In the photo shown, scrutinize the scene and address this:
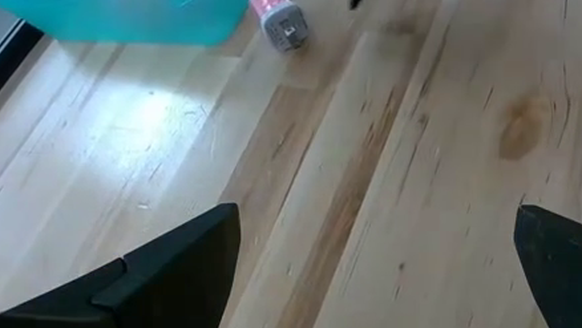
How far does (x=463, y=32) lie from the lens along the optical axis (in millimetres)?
242

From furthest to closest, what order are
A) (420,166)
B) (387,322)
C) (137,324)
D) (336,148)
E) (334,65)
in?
(334,65) → (336,148) → (420,166) → (387,322) → (137,324)

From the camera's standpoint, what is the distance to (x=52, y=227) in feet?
1.05

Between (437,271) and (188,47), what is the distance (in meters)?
0.26

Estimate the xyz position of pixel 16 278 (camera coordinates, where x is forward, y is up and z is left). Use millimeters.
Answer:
(311, -77, 184)

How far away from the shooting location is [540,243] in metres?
0.09

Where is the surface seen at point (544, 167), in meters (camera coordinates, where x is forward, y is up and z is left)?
(0.188, -0.002, -0.117)

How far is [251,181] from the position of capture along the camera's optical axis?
0.853 feet

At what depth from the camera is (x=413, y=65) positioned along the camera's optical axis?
247 mm

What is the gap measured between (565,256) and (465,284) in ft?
0.36

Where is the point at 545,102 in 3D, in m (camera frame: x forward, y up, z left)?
(0.201, 0.030, -0.127)

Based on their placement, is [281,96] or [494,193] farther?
[281,96]

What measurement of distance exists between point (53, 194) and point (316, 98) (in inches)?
8.37

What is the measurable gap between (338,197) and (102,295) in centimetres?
17.2

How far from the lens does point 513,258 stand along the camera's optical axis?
0.18 m

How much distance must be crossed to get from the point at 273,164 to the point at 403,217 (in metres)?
0.09

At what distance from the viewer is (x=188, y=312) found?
8.1 cm

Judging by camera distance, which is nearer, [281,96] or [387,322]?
[387,322]

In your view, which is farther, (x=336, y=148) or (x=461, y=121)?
(x=336, y=148)

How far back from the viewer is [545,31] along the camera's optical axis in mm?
219

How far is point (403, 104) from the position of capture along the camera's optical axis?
0.780 ft

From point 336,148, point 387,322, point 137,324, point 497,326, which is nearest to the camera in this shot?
point 137,324
